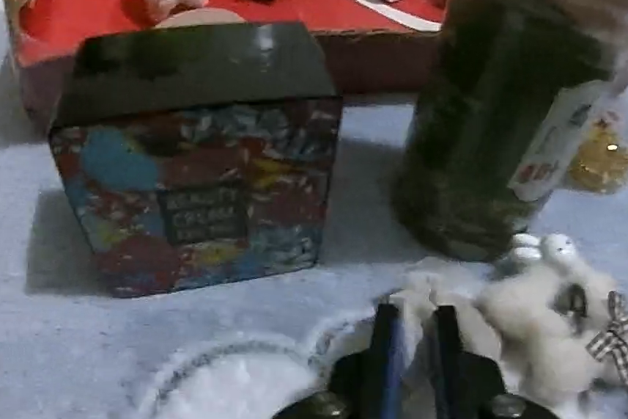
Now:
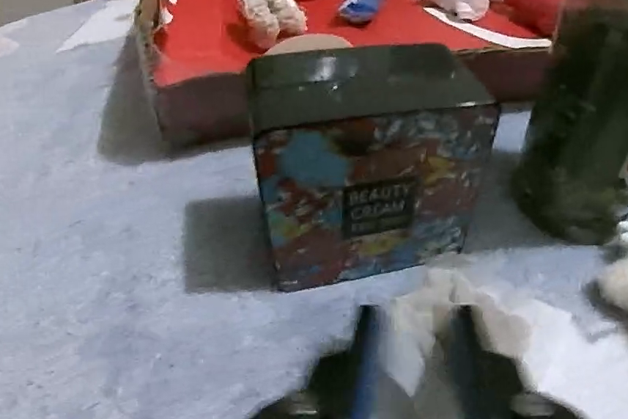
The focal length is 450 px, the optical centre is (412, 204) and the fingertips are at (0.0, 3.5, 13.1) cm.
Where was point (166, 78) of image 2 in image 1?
[28, 57]
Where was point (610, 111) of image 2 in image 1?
[502, 108]
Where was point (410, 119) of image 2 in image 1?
[223, 115]
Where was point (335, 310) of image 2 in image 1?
[168, 323]
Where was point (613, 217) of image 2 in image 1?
[508, 230]
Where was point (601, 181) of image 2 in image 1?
[490, 190]
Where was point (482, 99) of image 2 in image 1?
[321, 91]
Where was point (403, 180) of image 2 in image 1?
[226, 185]
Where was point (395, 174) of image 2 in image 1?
[215, 177]
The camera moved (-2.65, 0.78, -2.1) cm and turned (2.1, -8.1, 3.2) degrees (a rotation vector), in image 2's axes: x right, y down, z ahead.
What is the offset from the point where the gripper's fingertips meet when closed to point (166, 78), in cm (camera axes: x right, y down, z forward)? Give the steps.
Match in image 1: (28, 57)
Lens distortion: too large to triangulate
Depth ≈ 15.1 cm
Right of the camera ≈ -9.5 cm
Down from the camera ≈ -4.9 cm
From the fingertips = (right, down, depth) − fingertips = (-9.5, -4.9, 15.1) − (0.0, 3.5, 13.1) = (-9.5, -8.4, 2.0) cm
Between the fingers? no
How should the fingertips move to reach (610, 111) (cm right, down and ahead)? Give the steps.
Match in image 1: (502, 108)
Lens distortion: too large to triangulate
Depth ≈ 13.8 cm
Right of the camera ≈ 6.6 cm
Down from the camera ≈ -3.1 cm
From the fingertips = (right, down, depth) − fingertips = (6.6, -3.1, 13.8) − (0.0, 3.5, 13.1) = (6.6, -6.6, 0.7) cm
Between the fingers? no
